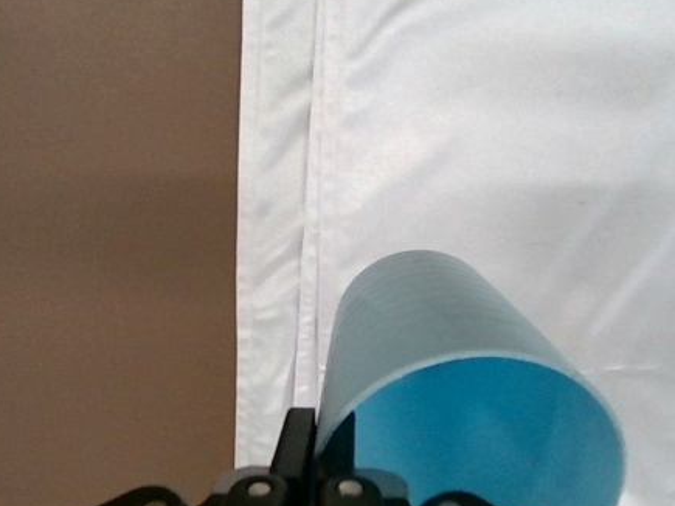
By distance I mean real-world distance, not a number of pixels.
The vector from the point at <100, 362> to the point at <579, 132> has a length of 346 mm.
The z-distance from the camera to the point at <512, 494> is 174 mm.
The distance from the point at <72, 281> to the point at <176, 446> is 140 mm.
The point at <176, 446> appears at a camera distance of 441 mm.
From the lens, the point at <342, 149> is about 359 mm away.
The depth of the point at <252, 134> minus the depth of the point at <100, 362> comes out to -59 mm.
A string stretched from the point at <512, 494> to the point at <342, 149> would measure 232 mm.
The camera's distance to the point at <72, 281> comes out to 397 mm.
